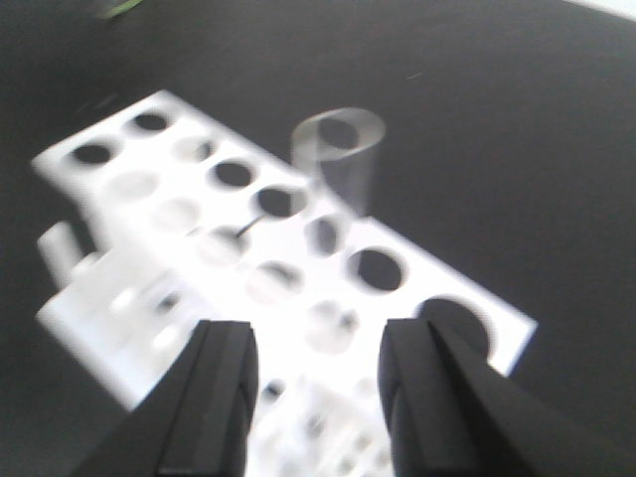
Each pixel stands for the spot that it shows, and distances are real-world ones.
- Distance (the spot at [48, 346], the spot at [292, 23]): 17.0 in
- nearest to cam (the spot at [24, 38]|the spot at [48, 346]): the spot at [48, 346]
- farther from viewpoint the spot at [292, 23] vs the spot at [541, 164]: the spot at [292, 23]
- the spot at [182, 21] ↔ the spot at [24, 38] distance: 6.5 in
